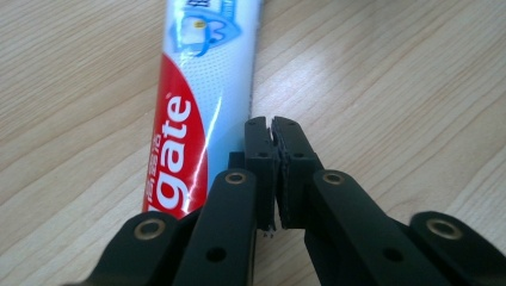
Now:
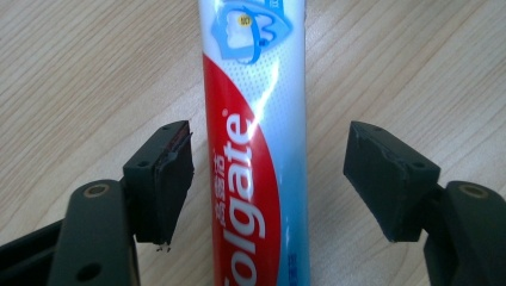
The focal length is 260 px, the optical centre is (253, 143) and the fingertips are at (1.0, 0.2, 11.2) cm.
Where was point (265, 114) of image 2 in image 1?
[205, 97]
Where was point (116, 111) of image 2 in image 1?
[77, 99]
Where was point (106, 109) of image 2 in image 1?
[68, 96]
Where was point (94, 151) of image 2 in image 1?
[44, 135]
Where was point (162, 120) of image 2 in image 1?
[120, 112]
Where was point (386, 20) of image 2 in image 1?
[335, 47]
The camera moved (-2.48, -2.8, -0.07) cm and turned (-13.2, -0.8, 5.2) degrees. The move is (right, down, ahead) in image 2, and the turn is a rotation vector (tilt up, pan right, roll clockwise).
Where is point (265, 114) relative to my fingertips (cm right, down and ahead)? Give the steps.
Match in image 1: (205, 97)
Lens distortion: small
With the camera's turn undone = (205, 97) rotated by (13.2, 0.8, -5.2) degrees = (198, 37)
Disparity in y = 37 - 114 = -77 px
Pixels from centre = 37 - 143 = -106 px
Depth = (focal length * move down - pixels from centre * move ahead) / disparity = (260 * (-2.8) - (-106) * (-0.07)) / (-77) = (-728 - 7.42) / (-77) = -735.42 / (-77) = 9.6 cm
Right of the camera = (x - centre x) * depth / focal length = (265 - 253) * 9.6 / 260 = 0.4 cm
Down from the camera = (y - centre y) * depth / focal length = (114 - 143) * 9.6 / 260 = -1.1 cm
Offset = (right, down, depth) - fingertips = (0.4, -1.1, 9.6) - (1.0, 0.2, 11.2) = (-0.6, -1.3, -1.6) cm
Between the fingers? maybe
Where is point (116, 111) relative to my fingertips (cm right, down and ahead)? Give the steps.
Match in image 1: (77, 99)
Lens distortion: small
With the camera's turn undone = (77, 99) rotated by (13.2, 0.8, -5.2) degrees = (65, 52)
Disparity in y = 52 - 111 = -59 px
Pixels from centre = 52 - 143 = -91 px
Depth = (focal length * move down - pixels from centre * move ahead) / disparity = (260 * (-2.8) - (-91) * (-0.07)) / (-59) = (-728 - 6.37) / (-59) = -734.37 / (-59) = 12.4 cm
Right of the camera = (x - centre x) * depth / focal length = (116 - 253) * 12.4 / 260 = -6.5 cm
Down from the camera = (y - centre y) * depth / focal length = (111 - 143) * 12.4 / 260 = -1.5 cm
Offset = (right, down, depth) - fingertips = (-6.5, -1.5, 12.4) - (1.0, 0.2, 11.2) = (-7.5, -1.7, 1.2) cm
Between the fingers? no
